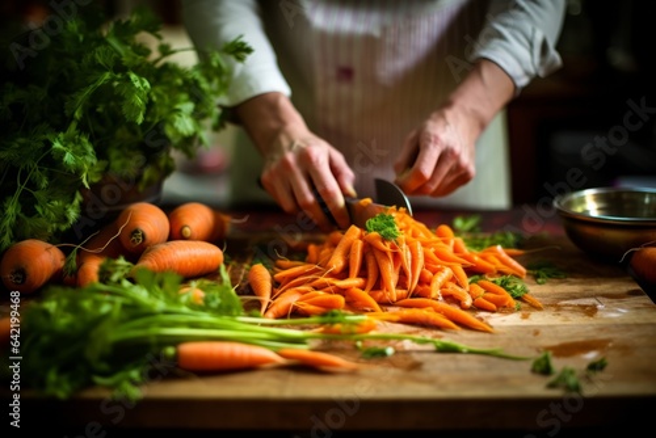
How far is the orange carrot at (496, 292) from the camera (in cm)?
92.3
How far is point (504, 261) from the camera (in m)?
1.000
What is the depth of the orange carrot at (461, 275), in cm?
95.4
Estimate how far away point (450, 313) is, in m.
0.890
